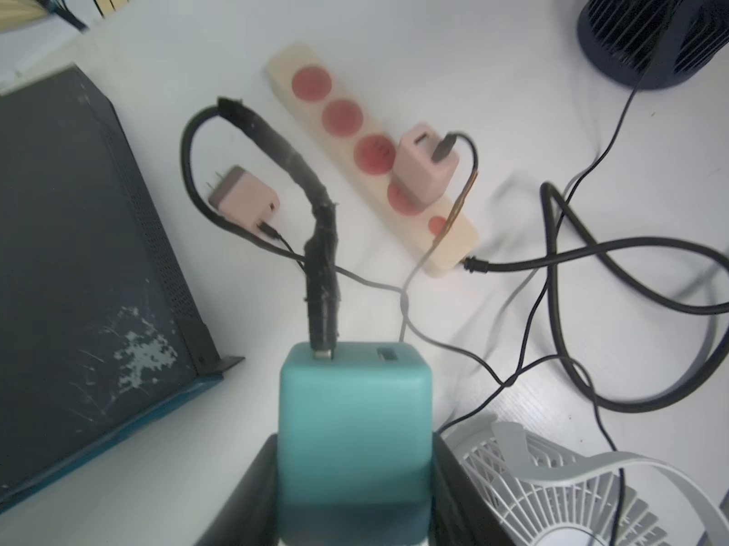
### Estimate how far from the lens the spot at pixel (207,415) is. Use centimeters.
23.9 centimeters.

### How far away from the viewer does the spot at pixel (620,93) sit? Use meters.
0.327 meters.

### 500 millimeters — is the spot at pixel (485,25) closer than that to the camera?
Yes.

